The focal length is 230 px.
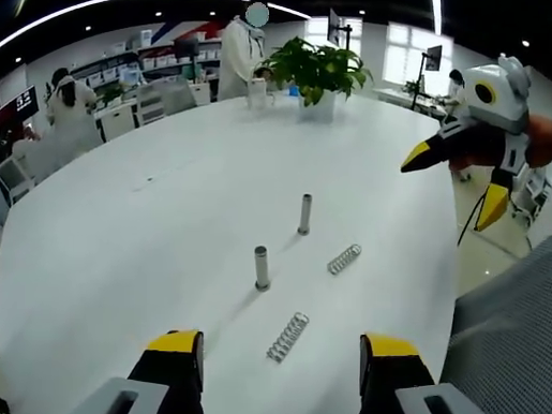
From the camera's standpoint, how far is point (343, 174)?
0.46 metres

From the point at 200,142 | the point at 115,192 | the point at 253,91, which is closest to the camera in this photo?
the point at 115,192

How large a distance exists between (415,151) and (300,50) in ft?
2.19

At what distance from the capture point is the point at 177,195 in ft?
1.28

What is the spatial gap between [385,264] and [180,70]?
5719 mm

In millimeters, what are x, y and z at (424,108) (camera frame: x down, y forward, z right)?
(-1368, 2336, 1930)

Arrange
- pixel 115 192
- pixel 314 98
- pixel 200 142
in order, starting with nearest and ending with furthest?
pixel 115 192 → pixel 200 142 → pixel 314 98

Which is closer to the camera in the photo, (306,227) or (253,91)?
(306,227)

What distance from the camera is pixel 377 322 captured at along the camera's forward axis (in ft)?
0.65

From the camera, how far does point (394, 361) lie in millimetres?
66

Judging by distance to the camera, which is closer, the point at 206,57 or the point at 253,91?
the point at 253,91

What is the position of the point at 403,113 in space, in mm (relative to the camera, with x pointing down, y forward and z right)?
(-668, 1284, 853)

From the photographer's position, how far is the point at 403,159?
0.56 m

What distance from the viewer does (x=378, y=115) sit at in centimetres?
105.6

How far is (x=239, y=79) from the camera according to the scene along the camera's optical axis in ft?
4.52

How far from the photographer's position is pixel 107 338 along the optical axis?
168 millimetres

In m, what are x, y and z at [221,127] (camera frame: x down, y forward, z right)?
(-0.278, 0.738, -0.189)

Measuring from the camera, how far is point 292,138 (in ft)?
2.06

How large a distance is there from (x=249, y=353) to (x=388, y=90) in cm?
440.9

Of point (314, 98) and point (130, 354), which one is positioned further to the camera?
point (314, 98)

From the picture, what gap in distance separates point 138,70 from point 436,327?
15.569 ft

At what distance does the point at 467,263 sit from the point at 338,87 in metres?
1.59

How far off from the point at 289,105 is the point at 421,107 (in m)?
2.41
